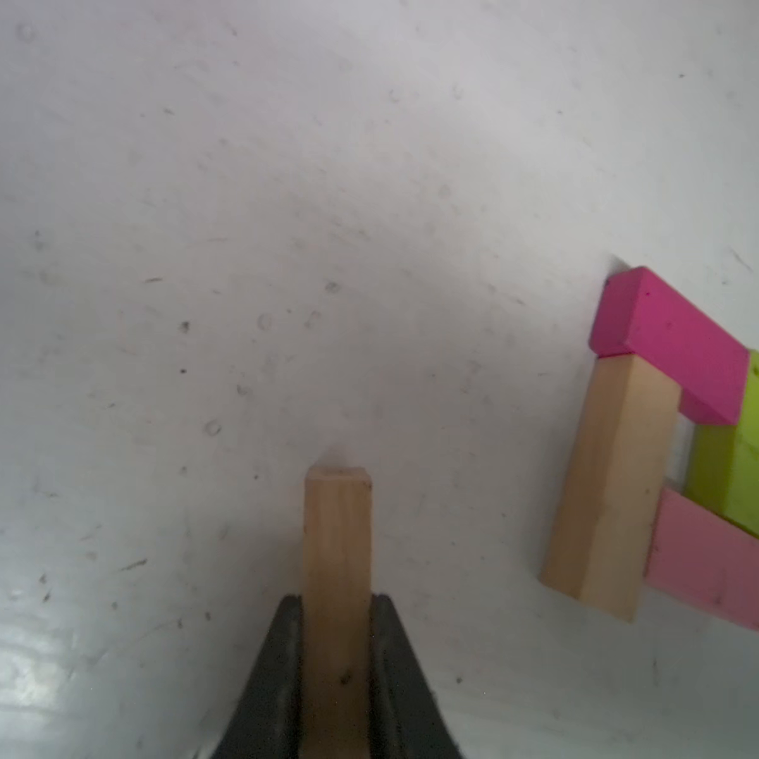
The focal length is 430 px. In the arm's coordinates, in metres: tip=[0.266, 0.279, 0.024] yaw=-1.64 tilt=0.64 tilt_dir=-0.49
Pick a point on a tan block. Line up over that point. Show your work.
Tan block: pixel (336, 526)
Going straight down, the gripper lands at: (337, 618)
Gap right in the image ≈ -0.002 m
Gap up in the image ≈ 0.020 m
Image right, in the arm's axes = (cos(yaw), sin(yaw)) = (cos(-1.64), sin(-1.64)) = (-0.069, -0.998)
Image up, in the arm's axes = (-sin(yaw), cos(yaw)) = (0.998, -0.069)
Move = gap right · image right + gap up · image up = -0.002 · (-0.069, -0.998) + 0.020 · (0.998, -0.069) = (0.020, 0.001) m
Target = tip + move = (0.266, 0.279) + (0.020, 0.001) = (0.286, 0.280) m
Distance to move = √(0.020² + 0.001²) = 0.02002 m
Already lined up (within 0.02 m)? 0.02002 ≥ 0.02, so no
